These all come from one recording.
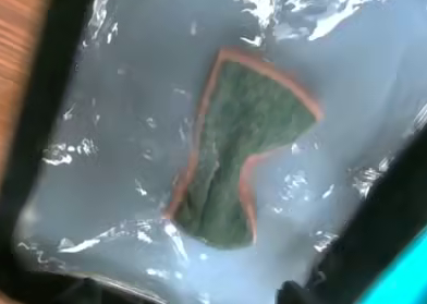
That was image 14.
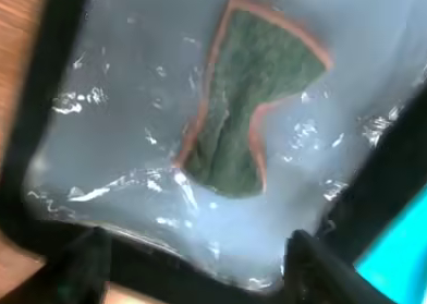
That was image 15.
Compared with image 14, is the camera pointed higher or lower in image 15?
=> Lower.
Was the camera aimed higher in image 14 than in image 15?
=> Yes.
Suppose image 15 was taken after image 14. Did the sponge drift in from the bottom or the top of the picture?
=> The bottom.
